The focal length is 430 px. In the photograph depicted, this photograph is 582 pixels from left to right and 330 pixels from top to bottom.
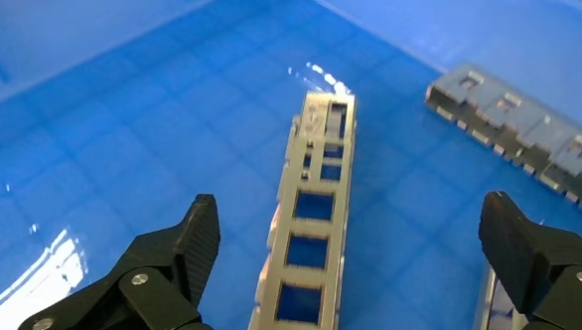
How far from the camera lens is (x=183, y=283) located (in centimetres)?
12.4

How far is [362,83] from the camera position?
25.4 cm

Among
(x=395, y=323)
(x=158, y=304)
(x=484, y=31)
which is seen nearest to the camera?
(x=158, y=304)

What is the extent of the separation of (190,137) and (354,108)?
87mm

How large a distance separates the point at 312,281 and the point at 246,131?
10.3 centimetres

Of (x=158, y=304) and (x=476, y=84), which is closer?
(x=158, y=304)

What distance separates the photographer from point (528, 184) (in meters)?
0.206

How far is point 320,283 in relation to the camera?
0.510 feet

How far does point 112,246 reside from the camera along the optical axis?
19.7 cm

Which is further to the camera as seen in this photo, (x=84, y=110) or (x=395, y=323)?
(x=84, y=110)

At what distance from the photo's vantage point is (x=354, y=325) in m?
0.169

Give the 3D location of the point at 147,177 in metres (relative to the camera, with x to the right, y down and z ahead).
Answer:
(-0.070, 0.006, 0.219)

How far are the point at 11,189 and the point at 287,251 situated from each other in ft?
0.476

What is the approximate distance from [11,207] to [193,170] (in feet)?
0.279

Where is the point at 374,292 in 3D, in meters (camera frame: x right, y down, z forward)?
(0.035, 0.054, 0.177)

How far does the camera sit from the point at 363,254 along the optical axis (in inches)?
7.39

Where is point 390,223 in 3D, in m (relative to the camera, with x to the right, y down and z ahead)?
(0.046, 0.027, 0.197)

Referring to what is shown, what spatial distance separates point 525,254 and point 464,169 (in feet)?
0.324

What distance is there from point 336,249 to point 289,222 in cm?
2.3

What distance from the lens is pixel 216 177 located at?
0.712ft

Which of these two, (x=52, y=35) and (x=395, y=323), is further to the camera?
(x=52, y=35)

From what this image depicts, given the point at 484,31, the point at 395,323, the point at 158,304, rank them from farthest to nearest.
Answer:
the point at 484,31, the point at 395,323, the point at 158,304

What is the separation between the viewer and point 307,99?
0.222 meters
